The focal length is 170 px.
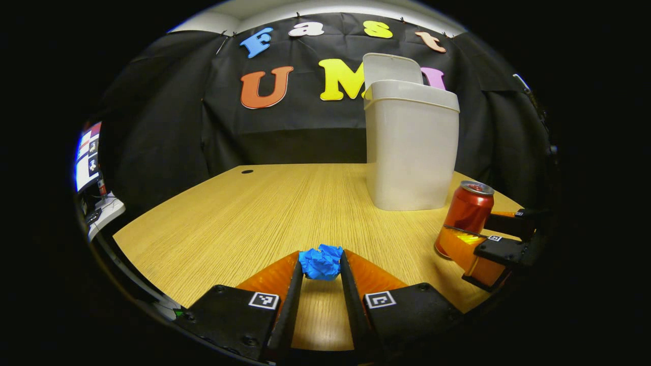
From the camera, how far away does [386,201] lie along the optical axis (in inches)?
11.43

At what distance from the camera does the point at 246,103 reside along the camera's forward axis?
609 millimetres

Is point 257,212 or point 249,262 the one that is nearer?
point 249,262

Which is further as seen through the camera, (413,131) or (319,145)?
(319,145)

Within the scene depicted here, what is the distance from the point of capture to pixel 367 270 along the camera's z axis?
0.106 meters

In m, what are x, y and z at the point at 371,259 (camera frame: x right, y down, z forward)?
(0.061, 0.105, 0.179)

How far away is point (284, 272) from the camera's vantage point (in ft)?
0.347

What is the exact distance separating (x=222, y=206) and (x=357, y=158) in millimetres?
534

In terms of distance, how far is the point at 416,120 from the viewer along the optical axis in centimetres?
21.4

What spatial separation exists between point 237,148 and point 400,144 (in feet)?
2.329

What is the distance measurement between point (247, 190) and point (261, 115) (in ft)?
1.456

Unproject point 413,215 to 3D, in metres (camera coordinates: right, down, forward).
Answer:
(0.171, 0.064, 0.270)

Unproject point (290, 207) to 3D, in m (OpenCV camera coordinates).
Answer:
(-0.067, 0.047, 0.318)

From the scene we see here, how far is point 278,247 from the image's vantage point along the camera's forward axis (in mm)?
204

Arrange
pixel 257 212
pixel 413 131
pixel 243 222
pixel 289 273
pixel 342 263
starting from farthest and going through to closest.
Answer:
pixel 257 212
pixel 243 222
pixel 413 131
pixel 342 263
pixel 289 273

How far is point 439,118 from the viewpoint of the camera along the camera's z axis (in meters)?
0.203

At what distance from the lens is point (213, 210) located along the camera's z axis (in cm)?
29.2

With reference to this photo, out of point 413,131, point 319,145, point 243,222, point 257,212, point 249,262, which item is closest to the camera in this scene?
point 249,262

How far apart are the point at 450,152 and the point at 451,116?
0.077 metres

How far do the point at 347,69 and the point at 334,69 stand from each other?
0.190ft

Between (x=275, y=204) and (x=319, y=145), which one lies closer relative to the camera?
(x=275, y=204)

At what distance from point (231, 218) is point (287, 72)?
29.32 inches

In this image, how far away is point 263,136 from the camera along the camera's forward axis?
0.656 metres
